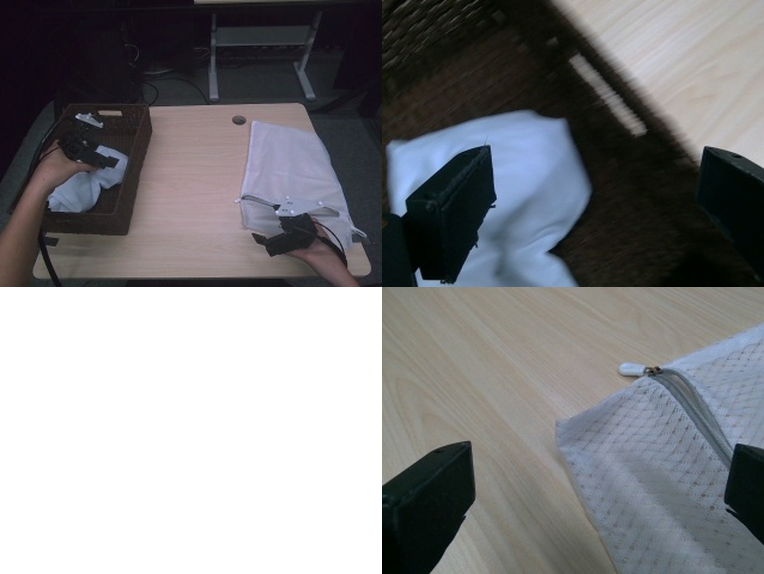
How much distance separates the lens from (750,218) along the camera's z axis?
73 mm

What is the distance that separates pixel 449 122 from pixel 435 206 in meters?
0.22

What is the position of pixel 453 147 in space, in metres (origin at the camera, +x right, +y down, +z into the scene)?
(-0.094, 0.003, 0.203)

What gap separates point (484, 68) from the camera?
272 millimetres

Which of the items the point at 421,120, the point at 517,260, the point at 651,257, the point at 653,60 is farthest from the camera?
the point at 653,60

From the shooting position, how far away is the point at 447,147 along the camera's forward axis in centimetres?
20.4

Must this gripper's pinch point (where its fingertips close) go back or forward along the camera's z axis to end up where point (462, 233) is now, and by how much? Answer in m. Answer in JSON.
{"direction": "back", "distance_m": 0.041}

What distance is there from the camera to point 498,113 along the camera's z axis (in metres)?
0.26

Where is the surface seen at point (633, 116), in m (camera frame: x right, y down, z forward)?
(0.043, -0.019, 0.186)

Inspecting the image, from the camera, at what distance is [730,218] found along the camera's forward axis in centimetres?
8.1

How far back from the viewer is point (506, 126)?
212 millimetres

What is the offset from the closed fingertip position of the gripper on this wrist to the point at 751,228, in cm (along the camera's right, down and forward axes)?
(4.1, 1.7, -4.1)

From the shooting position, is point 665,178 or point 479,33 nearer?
point 665,178

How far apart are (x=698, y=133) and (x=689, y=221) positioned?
9.5cm

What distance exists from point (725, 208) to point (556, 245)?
7.13 inches

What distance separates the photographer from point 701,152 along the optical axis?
0.843 feet

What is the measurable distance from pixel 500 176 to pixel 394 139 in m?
0.15

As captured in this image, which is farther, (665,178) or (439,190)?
(665,178)

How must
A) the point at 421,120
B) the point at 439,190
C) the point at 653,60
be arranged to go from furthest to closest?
the point at 653,60 → the point at 421,120 → the point at 439,190

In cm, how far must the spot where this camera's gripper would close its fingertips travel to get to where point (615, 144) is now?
13.1

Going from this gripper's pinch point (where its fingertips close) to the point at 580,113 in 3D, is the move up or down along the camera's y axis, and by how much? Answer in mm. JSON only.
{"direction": "up", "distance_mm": 36}

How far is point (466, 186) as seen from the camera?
0.245 ft

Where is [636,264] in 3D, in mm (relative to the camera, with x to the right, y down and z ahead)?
(57, 108, 231)

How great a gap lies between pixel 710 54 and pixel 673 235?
196mm

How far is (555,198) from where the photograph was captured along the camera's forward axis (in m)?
0.20

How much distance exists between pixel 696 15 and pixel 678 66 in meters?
0.07
